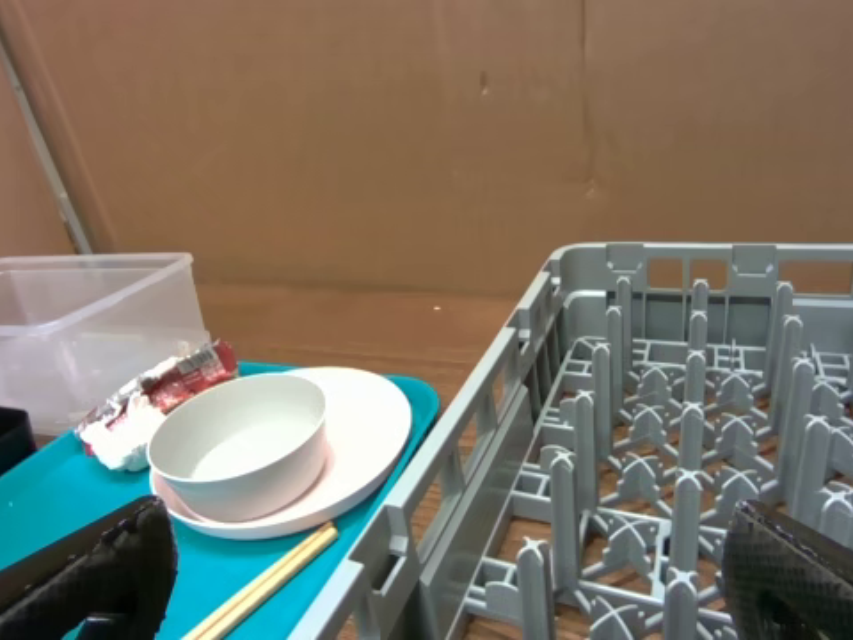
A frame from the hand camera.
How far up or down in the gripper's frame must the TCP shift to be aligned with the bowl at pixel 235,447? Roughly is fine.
Go 20 cm down.
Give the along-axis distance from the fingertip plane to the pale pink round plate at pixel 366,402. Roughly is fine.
31 cm or so.
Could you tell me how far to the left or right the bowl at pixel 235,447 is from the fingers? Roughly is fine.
About 16 cm left.
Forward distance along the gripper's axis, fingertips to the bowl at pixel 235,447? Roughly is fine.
About 28 cm along the axis.
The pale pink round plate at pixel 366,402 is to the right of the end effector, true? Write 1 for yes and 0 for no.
0
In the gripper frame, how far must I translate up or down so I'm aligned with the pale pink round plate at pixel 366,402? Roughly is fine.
Shift 18 cm down.
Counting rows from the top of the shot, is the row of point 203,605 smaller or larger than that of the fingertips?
The row number is larger for point 203,605.
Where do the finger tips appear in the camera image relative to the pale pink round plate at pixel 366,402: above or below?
In the camera image, the finger tips are below the pale pink round plate at pixel 366,402.
